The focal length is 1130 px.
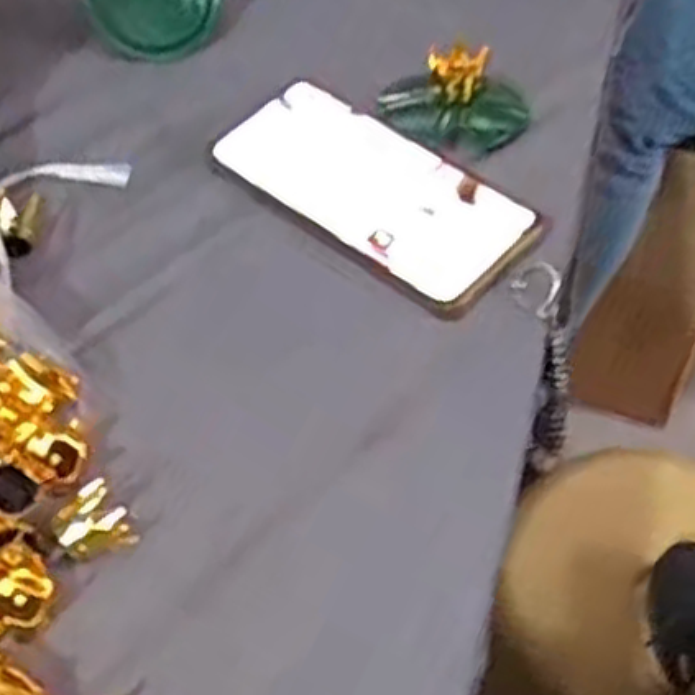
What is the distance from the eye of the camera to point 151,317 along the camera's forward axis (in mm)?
524

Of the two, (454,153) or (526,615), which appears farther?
(526,615)

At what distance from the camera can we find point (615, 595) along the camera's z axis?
2.939 ft

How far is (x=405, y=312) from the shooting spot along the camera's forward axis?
525 millimetres

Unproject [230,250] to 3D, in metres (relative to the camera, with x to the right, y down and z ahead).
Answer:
(-0.056, -0.047, 0.545)

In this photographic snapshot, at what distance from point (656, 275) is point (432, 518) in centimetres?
85.2

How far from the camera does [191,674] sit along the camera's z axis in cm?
41.6

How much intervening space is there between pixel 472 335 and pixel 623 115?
0.51 meters

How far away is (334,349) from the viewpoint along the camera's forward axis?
1.680ft

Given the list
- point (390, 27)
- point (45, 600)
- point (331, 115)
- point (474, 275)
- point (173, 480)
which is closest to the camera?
point (45, 600)

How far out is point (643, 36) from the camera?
0.91m

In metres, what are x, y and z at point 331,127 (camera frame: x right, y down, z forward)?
(-0.009, -0.113, 0.586)

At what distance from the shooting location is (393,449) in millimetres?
484

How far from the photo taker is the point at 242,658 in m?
0.42

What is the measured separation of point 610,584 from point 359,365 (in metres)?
0.47

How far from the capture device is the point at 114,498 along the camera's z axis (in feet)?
1.52

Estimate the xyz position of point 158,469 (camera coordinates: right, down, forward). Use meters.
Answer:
(-0.080, 0.052, 0.478)

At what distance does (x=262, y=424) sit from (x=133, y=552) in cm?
8.0

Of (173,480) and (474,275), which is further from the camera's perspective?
(474,275)

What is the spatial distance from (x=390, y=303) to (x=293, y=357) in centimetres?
5.3

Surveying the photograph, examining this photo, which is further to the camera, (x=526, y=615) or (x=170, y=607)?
(x=526, y=615)

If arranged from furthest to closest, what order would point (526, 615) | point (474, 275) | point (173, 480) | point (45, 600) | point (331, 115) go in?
point (526, 615)
point (331, 115)
point (474, 275)
point (173, 480)
point (45, 600)

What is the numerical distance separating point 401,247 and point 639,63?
0.47 meters
